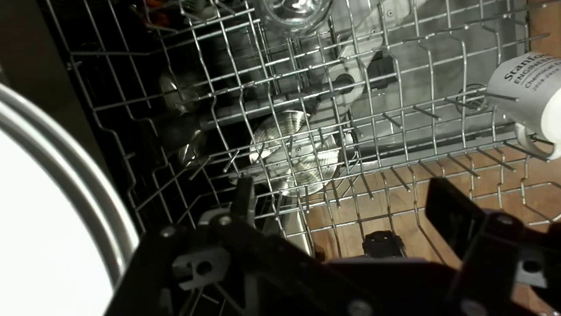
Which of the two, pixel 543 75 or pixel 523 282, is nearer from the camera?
pixel 523 282

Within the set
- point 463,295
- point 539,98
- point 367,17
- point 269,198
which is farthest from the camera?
point 269,198

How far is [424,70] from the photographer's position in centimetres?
45.8

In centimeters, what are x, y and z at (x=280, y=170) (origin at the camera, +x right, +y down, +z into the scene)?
(-0.4, 2.0, 52.5)

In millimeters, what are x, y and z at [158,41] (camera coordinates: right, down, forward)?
(-181, -172, 470)

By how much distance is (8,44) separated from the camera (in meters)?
0.154

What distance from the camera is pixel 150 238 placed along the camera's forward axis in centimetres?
10.3

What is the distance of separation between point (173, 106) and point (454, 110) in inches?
16.34

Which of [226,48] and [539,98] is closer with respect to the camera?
[539,98]

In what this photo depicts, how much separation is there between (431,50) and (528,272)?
404 millimetres

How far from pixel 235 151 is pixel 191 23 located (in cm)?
18.9

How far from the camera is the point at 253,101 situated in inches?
18.20

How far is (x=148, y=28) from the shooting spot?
18.40 inches

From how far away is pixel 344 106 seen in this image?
19.13 inches

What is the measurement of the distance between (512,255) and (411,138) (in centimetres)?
43.4

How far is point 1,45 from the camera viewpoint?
0.150 m

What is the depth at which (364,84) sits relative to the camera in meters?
0.467
